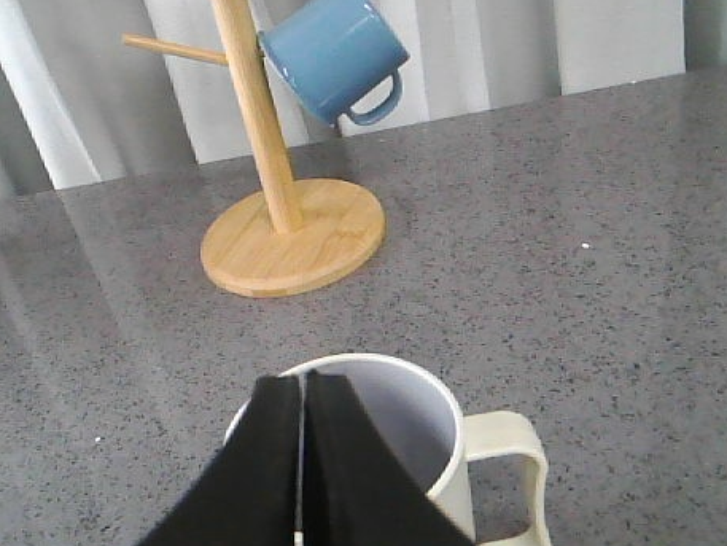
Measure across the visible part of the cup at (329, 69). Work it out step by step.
Real span ≈ 6.6 cm
Edges: (296, 94), (388, 26)
Apparent span = sqrt((388 - 296)^2 + (94 - 26)^2) = 114 px
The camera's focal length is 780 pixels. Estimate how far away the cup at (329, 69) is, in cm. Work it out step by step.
Depth = focal length * real span / apparent span = 780 * 6.6 / 114 = 45.2 cm
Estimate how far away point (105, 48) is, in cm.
67.2
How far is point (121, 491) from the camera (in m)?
0.397
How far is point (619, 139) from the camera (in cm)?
57.0
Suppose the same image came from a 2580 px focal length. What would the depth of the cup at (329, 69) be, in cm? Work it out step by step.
Depth = focal length * real span / apparent span = 2580 * 6.6 / 114 = 149.4 cm
